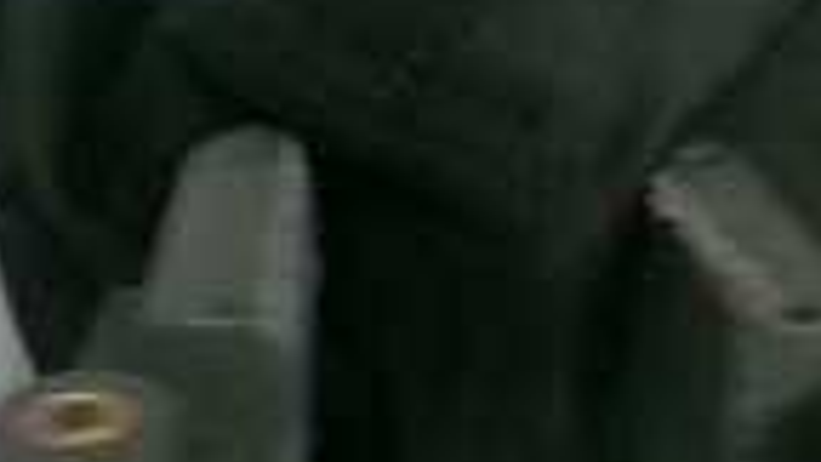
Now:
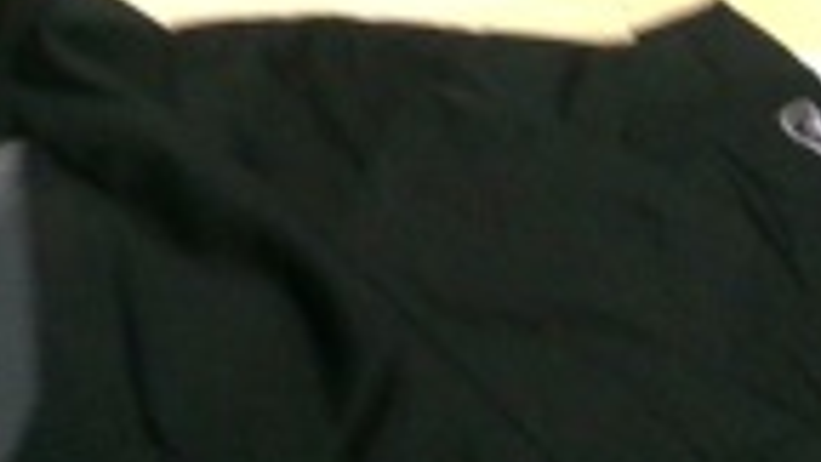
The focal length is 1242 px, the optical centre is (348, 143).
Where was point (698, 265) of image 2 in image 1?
out of view
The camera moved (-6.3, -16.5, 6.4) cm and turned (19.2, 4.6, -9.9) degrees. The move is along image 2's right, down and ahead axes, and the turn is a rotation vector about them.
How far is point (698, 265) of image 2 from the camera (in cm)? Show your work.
In image 1: out of view, so can't triangulate
Depth by eye: about 29.7 cm
